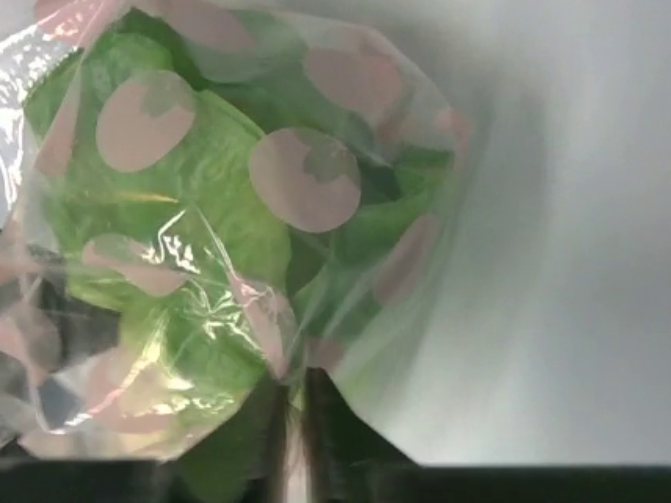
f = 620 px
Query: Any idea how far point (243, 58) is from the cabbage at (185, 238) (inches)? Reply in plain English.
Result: It comes to 2.3 inches.
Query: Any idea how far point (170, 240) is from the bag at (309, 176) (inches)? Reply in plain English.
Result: It comes to 1.6 inches.
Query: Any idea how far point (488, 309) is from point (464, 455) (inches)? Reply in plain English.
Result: It comes to 2.3 inches.
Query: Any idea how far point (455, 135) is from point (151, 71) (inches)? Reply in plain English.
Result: It comes to 3.8 inches.
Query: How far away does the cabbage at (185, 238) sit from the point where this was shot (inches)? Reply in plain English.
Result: It's roughly 6.3 inches from the lens.
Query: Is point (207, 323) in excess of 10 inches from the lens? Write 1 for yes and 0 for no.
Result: 0
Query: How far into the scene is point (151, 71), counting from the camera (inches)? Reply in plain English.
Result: Maybe 6.9 inches.
